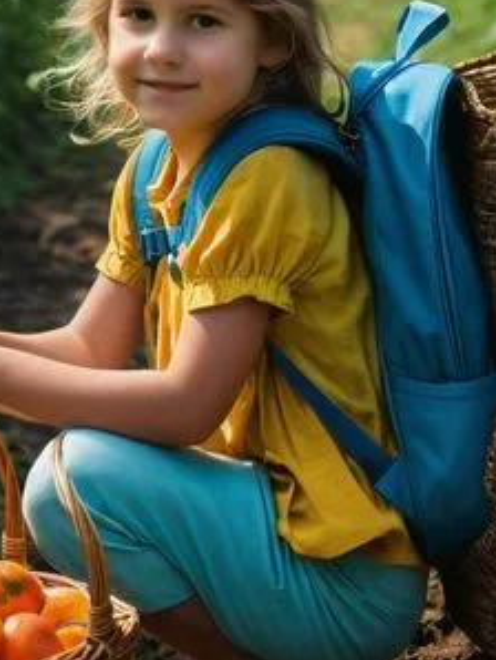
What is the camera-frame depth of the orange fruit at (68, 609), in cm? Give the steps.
Edges: (42, 610), (89, 610)
Physical size parallel to the image plane ≈ 7.0 cm
Size in the image = 89 - 42 = 47 px
Focal length ≈ 2450 px
Distance from the camera = focal length · physical size / size in the image = 2450 · 7.0 / 47 = 364.9 cm
